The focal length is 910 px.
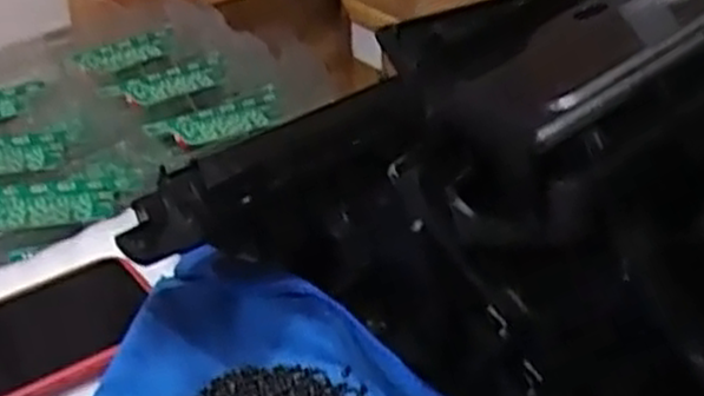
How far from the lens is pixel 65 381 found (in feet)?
1.39

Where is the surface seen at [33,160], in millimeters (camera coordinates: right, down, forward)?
(-275, -32, 780)

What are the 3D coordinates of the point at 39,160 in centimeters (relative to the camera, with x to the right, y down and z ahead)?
(-27.0, -3.2, 78.1)

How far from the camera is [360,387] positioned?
0.42 m

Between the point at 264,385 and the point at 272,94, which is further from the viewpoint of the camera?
the point at 272,94

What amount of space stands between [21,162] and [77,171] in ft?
0.17

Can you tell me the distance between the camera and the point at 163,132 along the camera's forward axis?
0.80 m

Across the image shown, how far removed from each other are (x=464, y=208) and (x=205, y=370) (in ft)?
0.65

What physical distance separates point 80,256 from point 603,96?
34.4cm

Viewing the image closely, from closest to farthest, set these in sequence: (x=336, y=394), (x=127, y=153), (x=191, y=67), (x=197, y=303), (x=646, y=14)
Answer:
(x=646, y=14)
(x=336, y=394)
(x=197, y=303)
(x=127, y=153)
(x=191, y=67)

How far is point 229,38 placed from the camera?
960 millimetres

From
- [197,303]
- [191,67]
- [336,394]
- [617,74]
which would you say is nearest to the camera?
[617,74]

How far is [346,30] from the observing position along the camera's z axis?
1.90 meters

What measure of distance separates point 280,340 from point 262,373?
21 millimetres

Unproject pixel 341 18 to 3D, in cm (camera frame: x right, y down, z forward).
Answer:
(-2.2, -36.9, 187.9)

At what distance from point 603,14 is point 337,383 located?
0.21m

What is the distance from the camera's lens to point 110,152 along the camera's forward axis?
790 mm

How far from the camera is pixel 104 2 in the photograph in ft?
5.44

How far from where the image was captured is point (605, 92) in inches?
10.08

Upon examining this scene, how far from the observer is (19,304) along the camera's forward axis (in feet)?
1.54

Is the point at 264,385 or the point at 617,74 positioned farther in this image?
the point at 264,385

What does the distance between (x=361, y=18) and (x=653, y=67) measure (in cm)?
166.3
